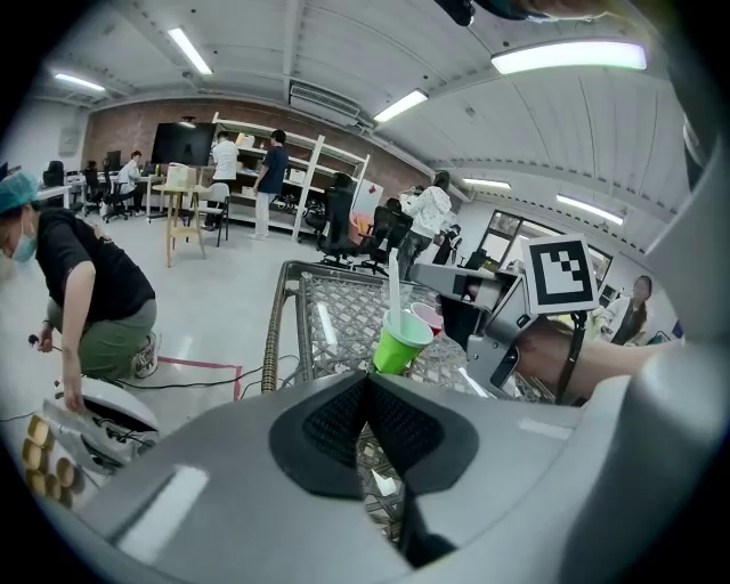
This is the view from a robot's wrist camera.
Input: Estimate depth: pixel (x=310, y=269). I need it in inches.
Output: 19.9 in
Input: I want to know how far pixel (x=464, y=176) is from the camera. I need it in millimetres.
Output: 3815 mm
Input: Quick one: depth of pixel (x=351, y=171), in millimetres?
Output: 3524 mm
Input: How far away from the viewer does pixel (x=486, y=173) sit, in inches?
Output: 123.7 in
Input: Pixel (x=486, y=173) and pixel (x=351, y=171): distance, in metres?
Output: 3.224 m
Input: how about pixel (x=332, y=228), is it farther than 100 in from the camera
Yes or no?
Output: No
